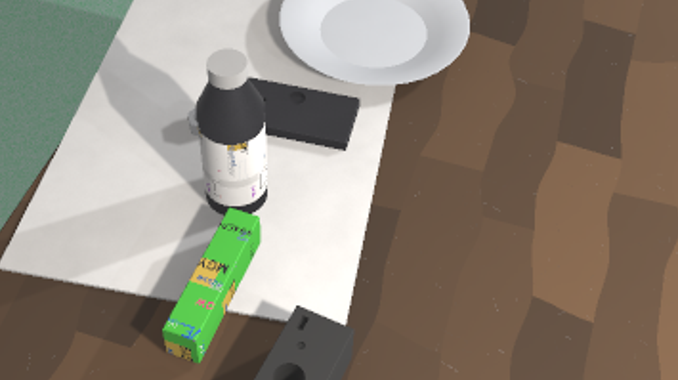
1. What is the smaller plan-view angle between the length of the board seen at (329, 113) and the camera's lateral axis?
13°
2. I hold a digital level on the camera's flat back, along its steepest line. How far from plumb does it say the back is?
51°
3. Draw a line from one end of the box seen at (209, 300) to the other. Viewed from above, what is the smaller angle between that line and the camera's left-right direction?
71°
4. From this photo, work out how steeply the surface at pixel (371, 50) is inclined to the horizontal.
0°
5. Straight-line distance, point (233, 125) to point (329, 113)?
0.166 metres
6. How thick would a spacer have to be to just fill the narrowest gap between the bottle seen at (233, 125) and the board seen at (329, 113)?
0.044 metres
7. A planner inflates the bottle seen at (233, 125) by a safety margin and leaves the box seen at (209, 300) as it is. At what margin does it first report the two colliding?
0.016 metres
